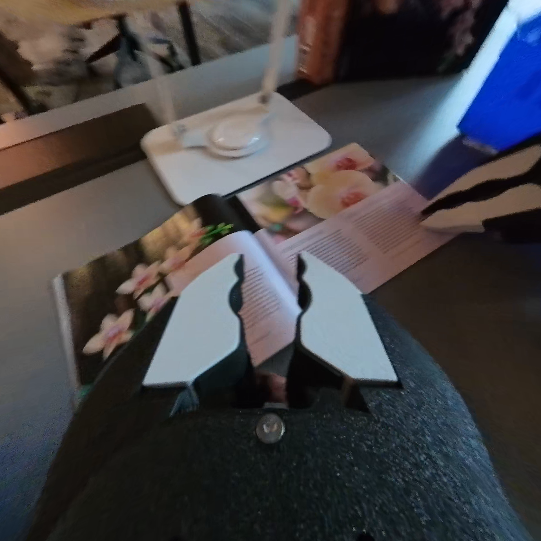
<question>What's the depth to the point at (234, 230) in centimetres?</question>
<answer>23.7 centimeters.</answer>
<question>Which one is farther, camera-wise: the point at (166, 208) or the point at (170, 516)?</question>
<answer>The point at (166, 208).</answer>
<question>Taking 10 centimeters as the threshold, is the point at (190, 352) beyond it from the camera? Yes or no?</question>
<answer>No.</answer>
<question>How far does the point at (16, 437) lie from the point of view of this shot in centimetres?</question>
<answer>16.6 centimeters.</answer>
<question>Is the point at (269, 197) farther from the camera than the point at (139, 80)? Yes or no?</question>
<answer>No.</answer>
